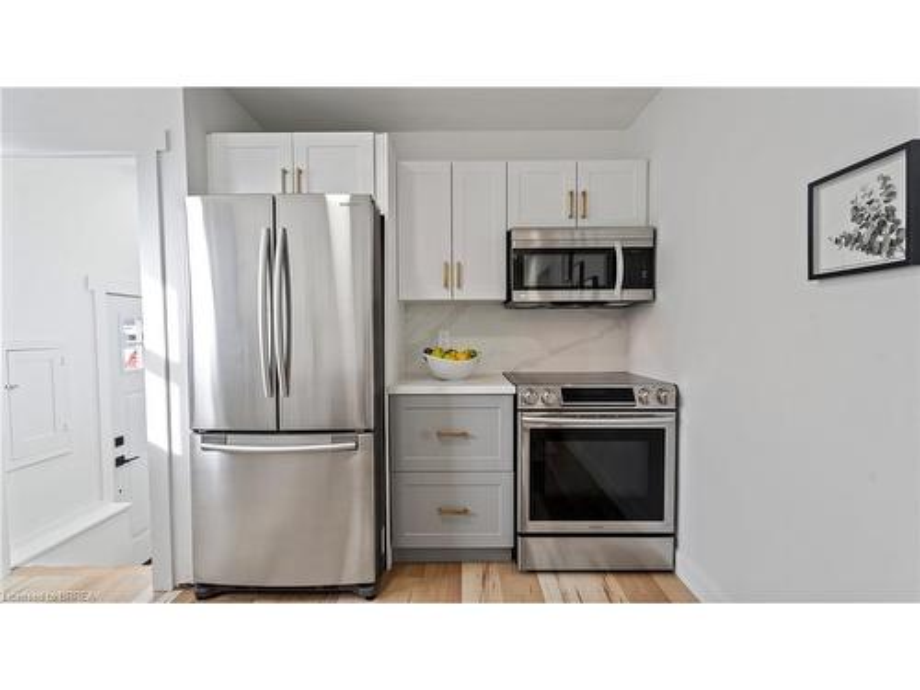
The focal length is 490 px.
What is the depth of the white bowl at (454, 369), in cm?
258.9
